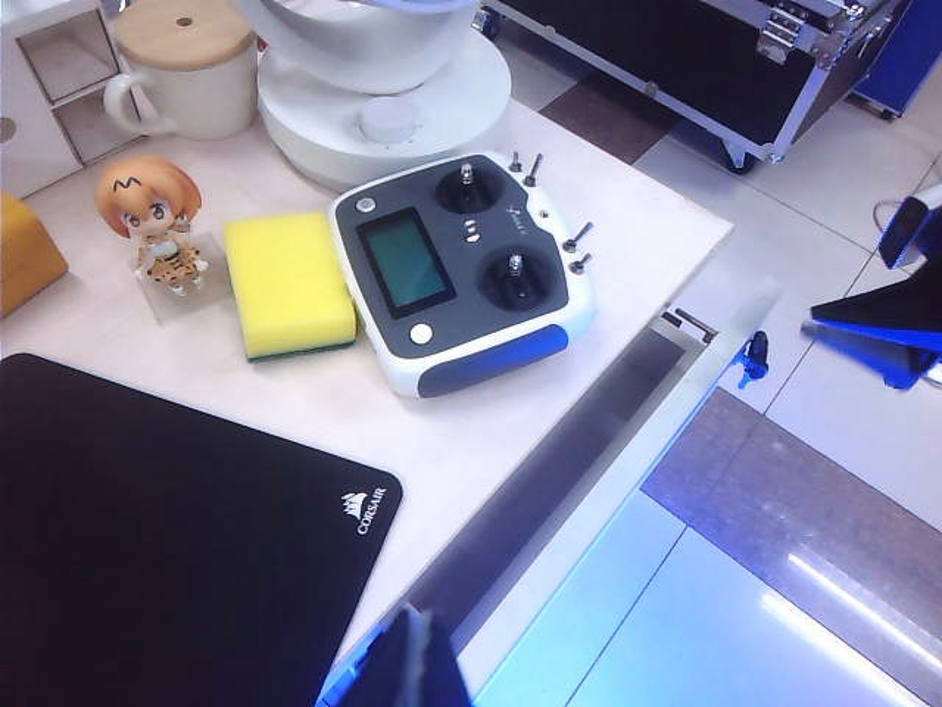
**Question:** Does the cleaning sponge appear on the left or right relative to the tool tip?
**Answer:** Left

**Question:** Should the end effector go left or right so it's aligned with the small orange-haired figurine?
**Answer:** Left

**Question:** What is the projected distance from the fingertips to the cleaning sponge along the approach direction?
**Answer:** 32.4cm

**Question:** how far is the small orange-haired figurine in front of gripper along the direction its pointing
**Answer:** 32.9cm

